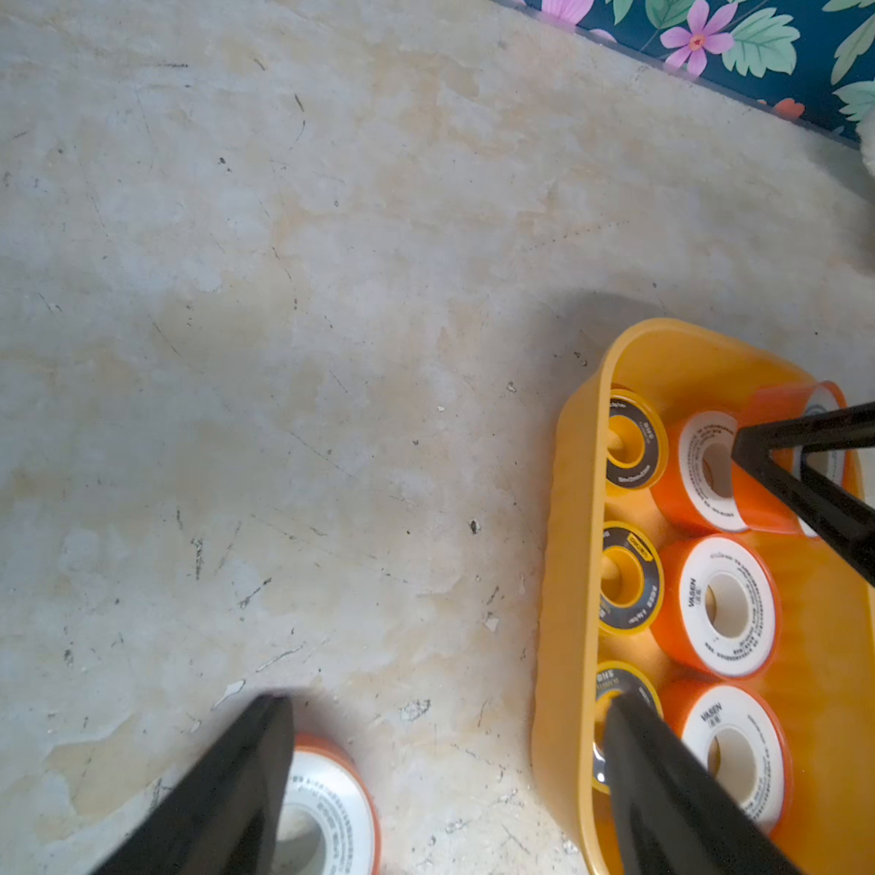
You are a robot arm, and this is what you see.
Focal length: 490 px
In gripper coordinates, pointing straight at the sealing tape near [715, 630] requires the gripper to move down.
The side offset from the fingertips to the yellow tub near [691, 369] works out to 12.7cm to the right.
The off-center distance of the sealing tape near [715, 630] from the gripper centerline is 13.0cm to the right.
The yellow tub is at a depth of 26.8cm.
